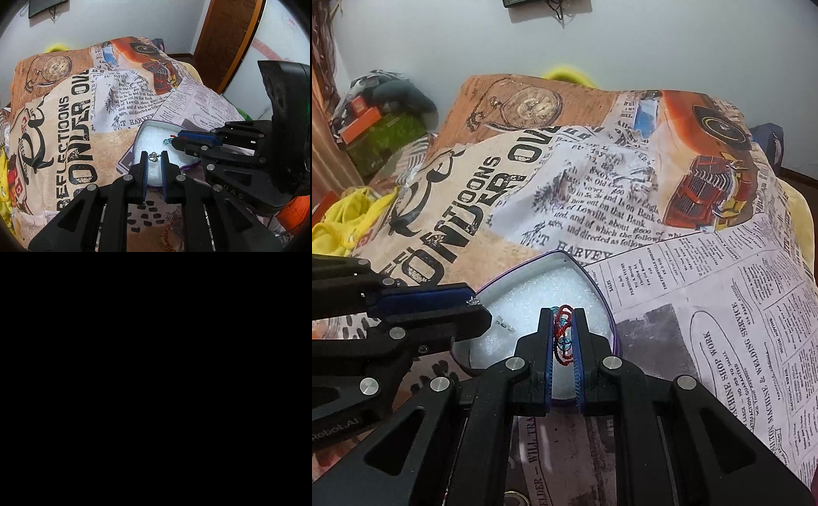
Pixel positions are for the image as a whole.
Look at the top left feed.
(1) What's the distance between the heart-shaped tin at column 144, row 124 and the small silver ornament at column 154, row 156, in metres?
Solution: The distance is about 0.051m.
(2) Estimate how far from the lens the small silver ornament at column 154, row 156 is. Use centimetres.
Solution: 15.2cm from the camera.
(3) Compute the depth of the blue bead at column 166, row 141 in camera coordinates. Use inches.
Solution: I'd estimate 6.4in.
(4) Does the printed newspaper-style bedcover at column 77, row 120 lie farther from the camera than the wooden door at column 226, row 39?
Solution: no
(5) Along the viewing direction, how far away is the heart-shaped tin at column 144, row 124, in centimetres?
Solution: I'd estimate 17.6cm.
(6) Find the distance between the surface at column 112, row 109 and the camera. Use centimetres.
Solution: Approximately 20.9cm.
